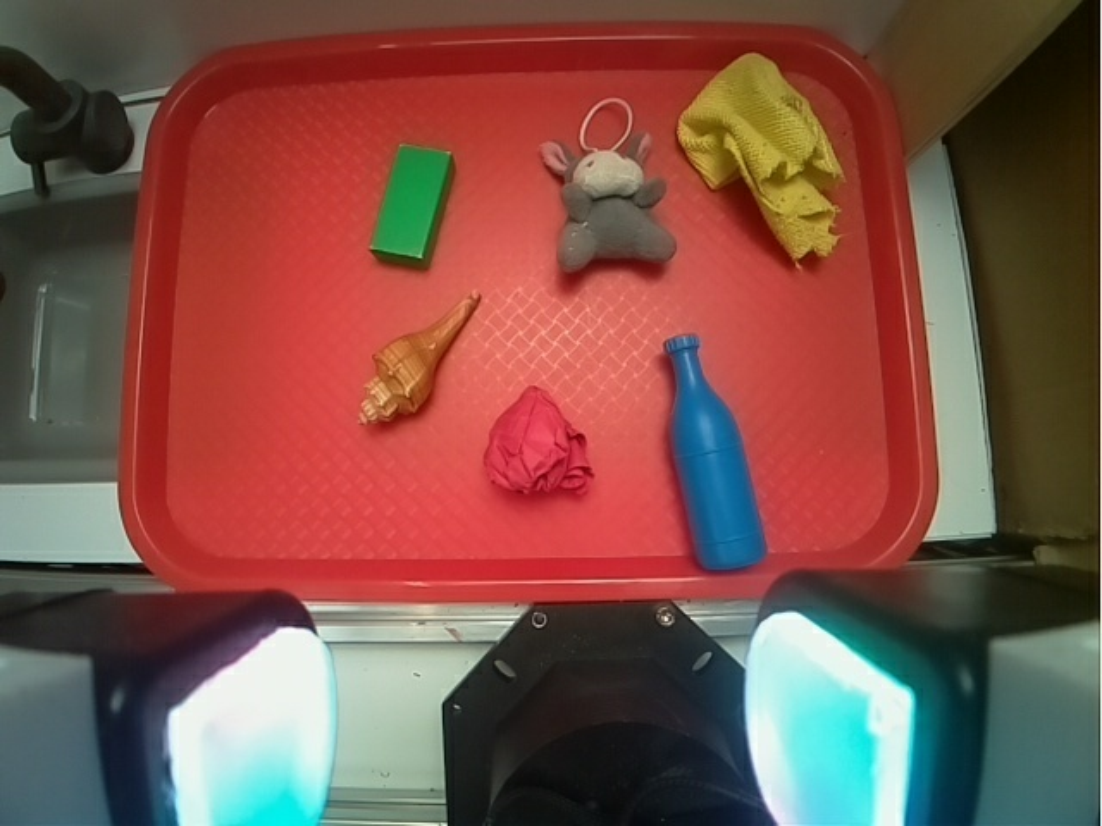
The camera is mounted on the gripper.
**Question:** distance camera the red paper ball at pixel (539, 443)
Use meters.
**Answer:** Estimated at 0.273 meters.

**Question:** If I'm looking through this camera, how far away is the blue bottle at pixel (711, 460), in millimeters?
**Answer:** The blue bottle at pixel (711, 460) sits about 265 millimeters away.

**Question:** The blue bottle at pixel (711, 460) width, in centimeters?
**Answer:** About 3.2 centimeters, judging by the image.

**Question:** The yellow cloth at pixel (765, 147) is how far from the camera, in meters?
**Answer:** Estimated at 0.271 meters.

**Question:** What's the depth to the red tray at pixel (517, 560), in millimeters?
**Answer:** That's 291 millimeters.

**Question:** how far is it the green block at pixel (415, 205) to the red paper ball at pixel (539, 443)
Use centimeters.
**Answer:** I get 14.5 centimeters.

